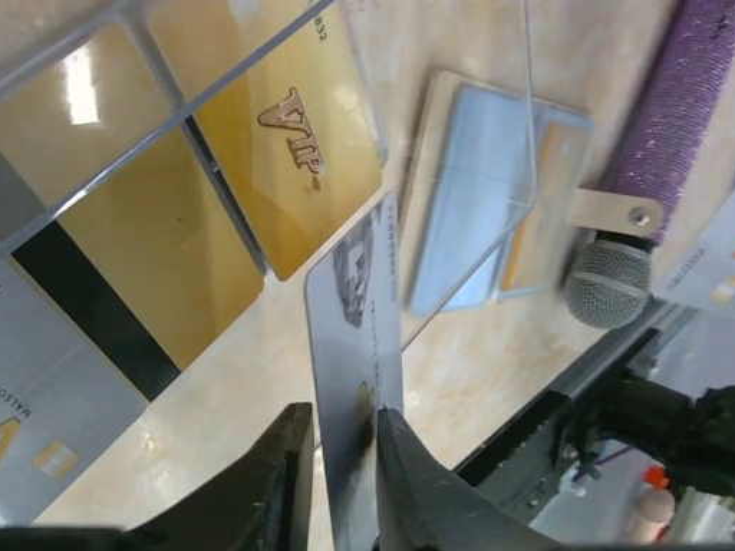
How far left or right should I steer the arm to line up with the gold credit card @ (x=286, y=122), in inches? Probably 0.6 inches left.
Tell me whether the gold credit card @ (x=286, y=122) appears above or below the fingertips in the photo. The gold credit card @ (x=286, y=122) appears above the fingertips in the photo.
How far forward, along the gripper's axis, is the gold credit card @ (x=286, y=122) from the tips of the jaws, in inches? 3.2 inches along the approach axis.
